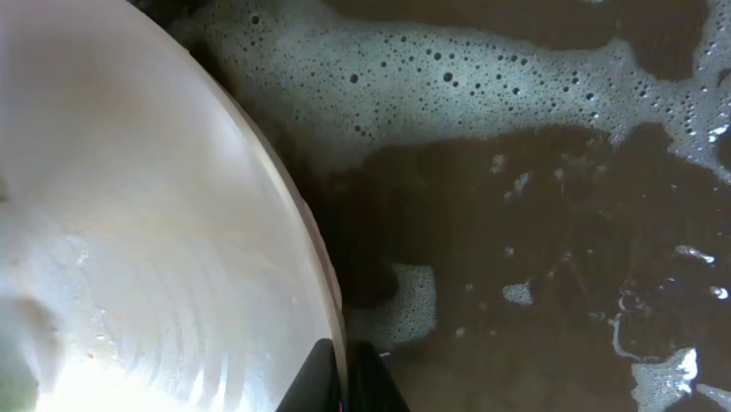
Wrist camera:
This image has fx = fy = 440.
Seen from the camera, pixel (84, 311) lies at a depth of 117 mm.
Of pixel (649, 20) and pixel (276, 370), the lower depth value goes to pixel (649, 20).
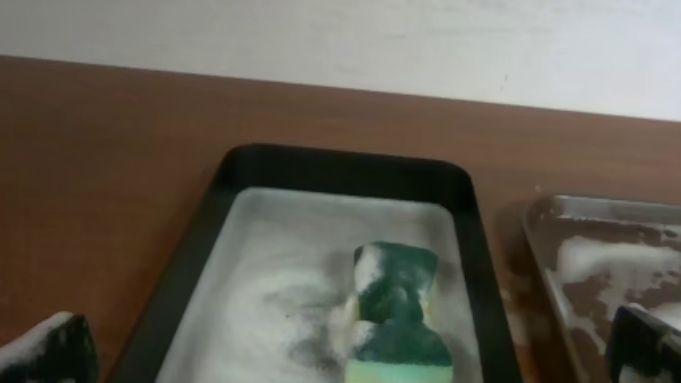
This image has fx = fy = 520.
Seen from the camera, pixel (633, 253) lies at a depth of 390 mm.
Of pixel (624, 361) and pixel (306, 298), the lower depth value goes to pixel (624, 361).
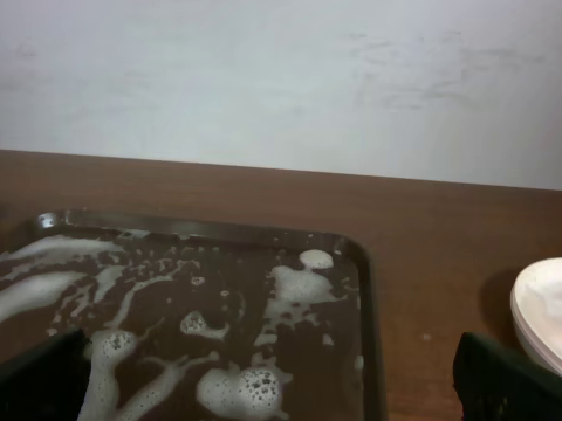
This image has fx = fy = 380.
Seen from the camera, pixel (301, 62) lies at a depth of 549 mm.
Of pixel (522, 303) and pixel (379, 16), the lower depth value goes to pixel (522, 303).
